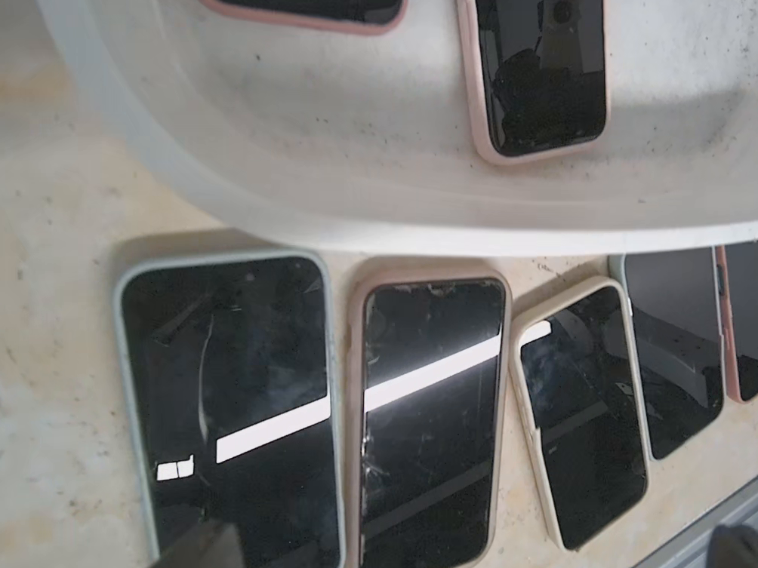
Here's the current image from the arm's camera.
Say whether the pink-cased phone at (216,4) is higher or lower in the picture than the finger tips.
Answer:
Higher
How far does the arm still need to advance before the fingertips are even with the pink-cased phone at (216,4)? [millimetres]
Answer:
119 millimetres
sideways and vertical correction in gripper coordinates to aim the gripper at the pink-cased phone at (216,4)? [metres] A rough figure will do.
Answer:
Left: 0.08 metres; up: 0.08 metres
